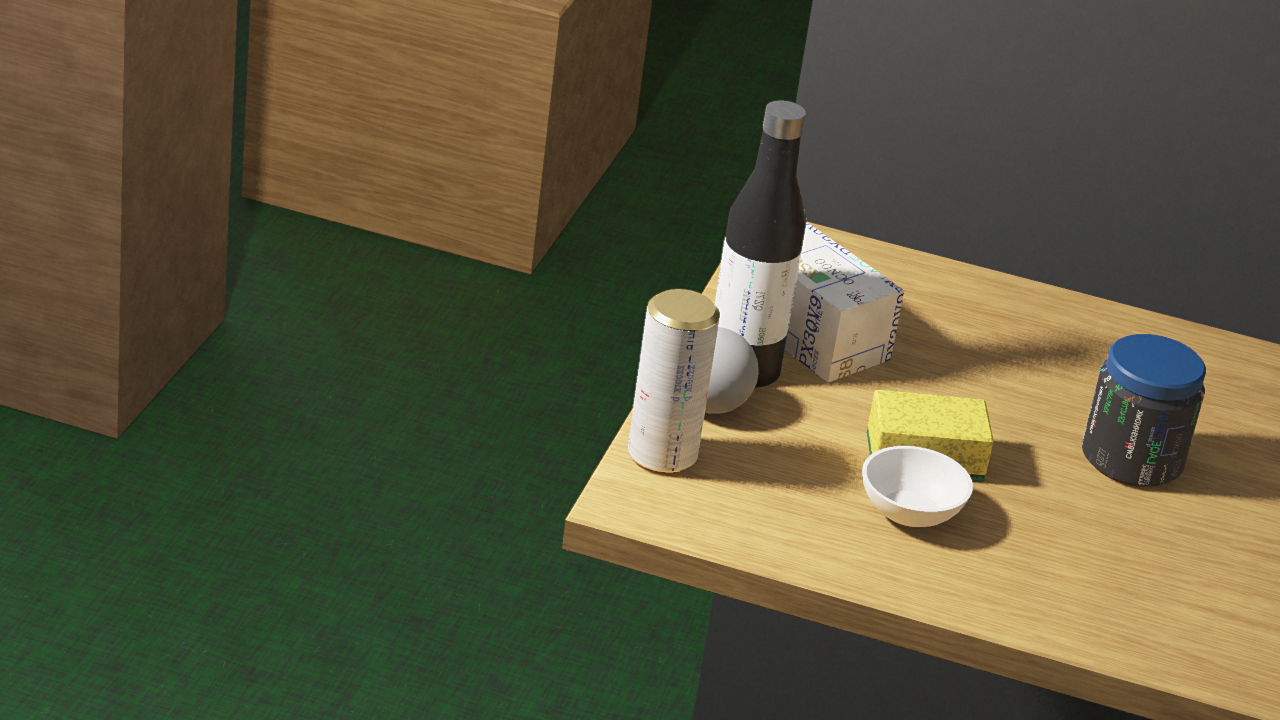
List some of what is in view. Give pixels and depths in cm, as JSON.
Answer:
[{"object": "sponge", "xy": [933, 427], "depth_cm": 206.5}, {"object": "bottle", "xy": [765, 243], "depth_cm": 208.3}]

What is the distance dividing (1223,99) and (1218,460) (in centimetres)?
40.0

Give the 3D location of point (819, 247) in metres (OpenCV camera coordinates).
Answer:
(0.145, -0.091, 2.216)

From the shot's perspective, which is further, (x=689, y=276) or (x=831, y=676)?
(x=689, y=276)

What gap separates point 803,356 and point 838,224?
16.20 inches

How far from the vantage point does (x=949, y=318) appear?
7.477ft

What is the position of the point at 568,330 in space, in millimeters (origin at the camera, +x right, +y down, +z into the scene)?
(-104, -43, 3971)

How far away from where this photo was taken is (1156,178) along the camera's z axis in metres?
2.455

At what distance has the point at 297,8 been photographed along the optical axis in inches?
156.58

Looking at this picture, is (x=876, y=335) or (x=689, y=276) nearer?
(x=876, y=335)

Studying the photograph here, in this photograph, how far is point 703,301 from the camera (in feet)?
6.554

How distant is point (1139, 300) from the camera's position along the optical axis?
2520mm

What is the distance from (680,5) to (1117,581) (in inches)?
119.98

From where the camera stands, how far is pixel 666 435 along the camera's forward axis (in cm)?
202.0

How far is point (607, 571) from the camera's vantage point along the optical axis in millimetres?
3502

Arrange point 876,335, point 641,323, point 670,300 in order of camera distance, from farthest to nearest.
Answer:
point 641,323 > point 876,335 > point 670,300

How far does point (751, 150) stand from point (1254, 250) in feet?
6.838

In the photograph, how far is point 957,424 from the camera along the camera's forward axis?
2.072m
